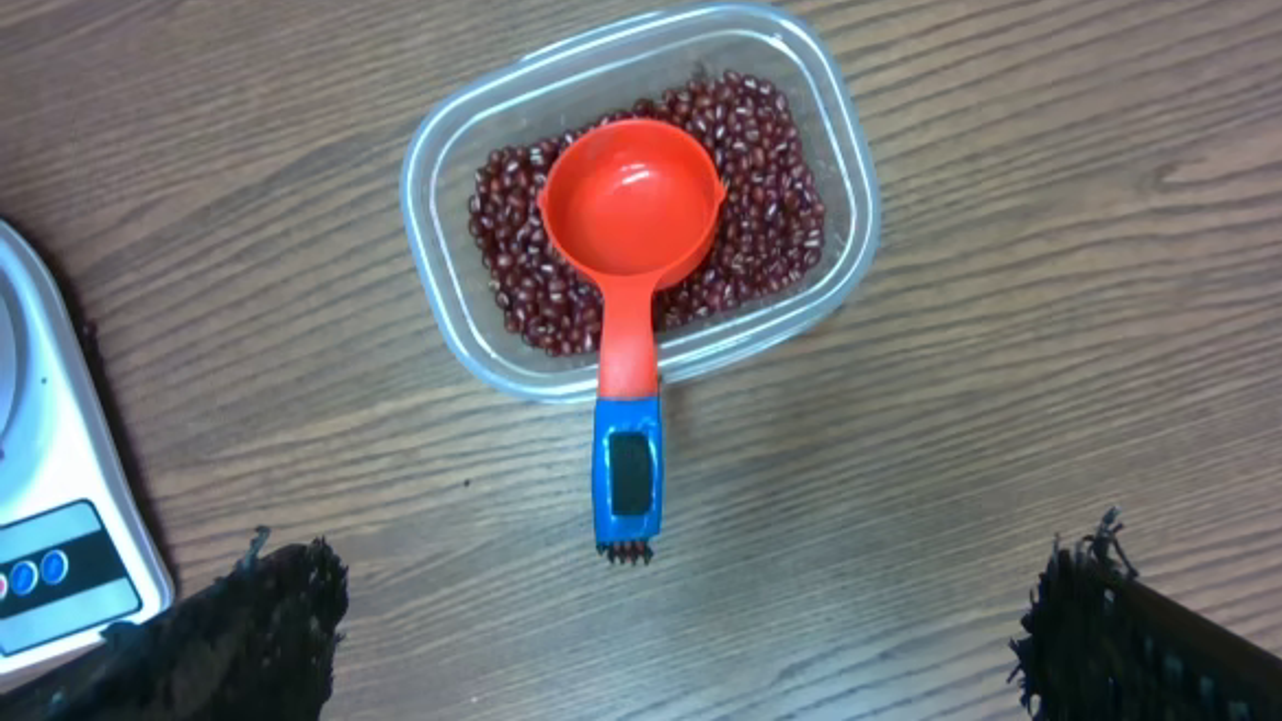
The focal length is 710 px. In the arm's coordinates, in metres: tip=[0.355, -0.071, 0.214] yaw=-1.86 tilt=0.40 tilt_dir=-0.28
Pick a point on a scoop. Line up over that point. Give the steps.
Scoop: pixel (630, 193)
Where the gripper would land: (699, 390)
Offset right in the picture ~ -0.027 m
Offset up in the picture ~ 0.080 m
Picture right, in the arm's axes = (cos(yaw), sin(yaw)) = (cos(-1.86), sin(-1.86)) = (-0.285, -0.958)
Picture up, in the arm's axes = (-sin(yaw), cos(yaw)) = (0.958, -0.285)
Move = offset right * picture right + offset up * picture up = -0.027 * (-0.285, -0.958) + 0.080 * (0.958, -0.285) = (0.084, 0.003) m
New position = tip + move = (0.355, -0.071) + (0.084, 0.003) = (0.439, -0.068) m
Distance to move = sqrt(0.084**2 + 0.003**2) = 0.084 m
Lined up to begin with (within 0.02 m)? 0.084 >= 0.02, so no
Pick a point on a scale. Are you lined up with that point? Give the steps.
Scale: pixel (84, 579)
Where the gripper would land: (699, 390)
Offset right in the picture ~ -0.269 m
Offset up in the picture ~ -0.084 m
Picture right, in the arm's axes = (cos(yaw), sin(yaw)) = (cos(-1.86), sin(-1.86)) = (-0.285, -0.958)
Picture up, in the arm's axes = (-sin(yaw), cos(yaw)) = (0.958, -0.285)
Move = offset right * picture right + offset up * picture up = -0.269 * (-0.285, -0.958) + (-0.084) * (0.958, -0.285) = (-0.004, 0.282) m
New position = tip + move = (0.355, -0.071) + (-0.004, 0.282) = (0.351, 0.211) m
Distance to move = sqrt((-0.004)**2 + 0.282**2) = 0.282 m
Lined up (within 0.02 m)? 0.282 >= 0.02, so no
